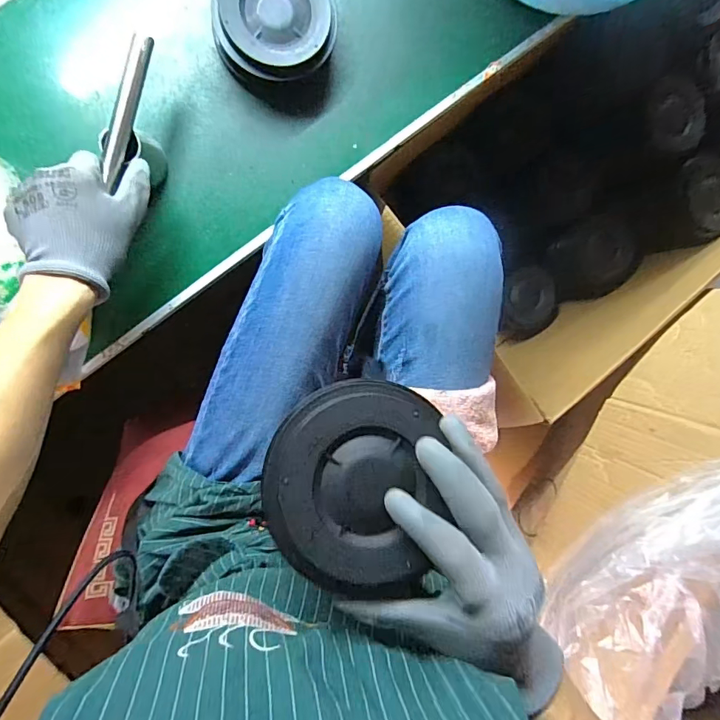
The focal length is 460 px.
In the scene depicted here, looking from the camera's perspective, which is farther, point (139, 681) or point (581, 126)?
point (581, 126)

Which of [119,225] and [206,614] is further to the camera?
[119,225]

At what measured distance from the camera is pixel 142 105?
46.6cm

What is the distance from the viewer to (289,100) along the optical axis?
0.502 m

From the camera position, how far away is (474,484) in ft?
0.886

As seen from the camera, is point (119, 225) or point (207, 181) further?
point (207, 181)

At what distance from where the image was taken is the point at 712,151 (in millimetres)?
718

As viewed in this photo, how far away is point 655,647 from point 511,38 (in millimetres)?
676

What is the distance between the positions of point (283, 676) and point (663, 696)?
0.446 meters

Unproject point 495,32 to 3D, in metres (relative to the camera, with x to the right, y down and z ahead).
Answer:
(0.158, -0.383, 0.530)

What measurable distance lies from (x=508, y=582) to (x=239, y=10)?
541 millimetres

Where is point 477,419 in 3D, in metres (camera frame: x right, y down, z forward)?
(0.113, 0.057, 0.449)

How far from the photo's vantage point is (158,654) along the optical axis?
25.6 centimetres

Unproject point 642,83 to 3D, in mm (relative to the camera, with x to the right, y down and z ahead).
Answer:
(443, -437, 723)

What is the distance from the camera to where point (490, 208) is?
81.0 centimetres

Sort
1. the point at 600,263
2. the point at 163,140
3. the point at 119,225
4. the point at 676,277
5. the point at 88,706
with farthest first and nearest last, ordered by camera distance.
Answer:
the point at 600,263 > the point at 676,277 > the point at 163,140 > the point at 119,225 > the point at 88,706

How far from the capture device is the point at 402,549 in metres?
0.276

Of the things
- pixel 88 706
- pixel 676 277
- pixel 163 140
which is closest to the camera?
pixel 88 706

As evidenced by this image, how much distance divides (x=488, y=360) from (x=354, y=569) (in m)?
0.262

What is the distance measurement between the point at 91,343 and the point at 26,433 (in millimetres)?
170

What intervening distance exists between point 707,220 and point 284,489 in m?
0.823

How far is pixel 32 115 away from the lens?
45.6 centimetres

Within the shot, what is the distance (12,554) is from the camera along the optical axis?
3.045ft
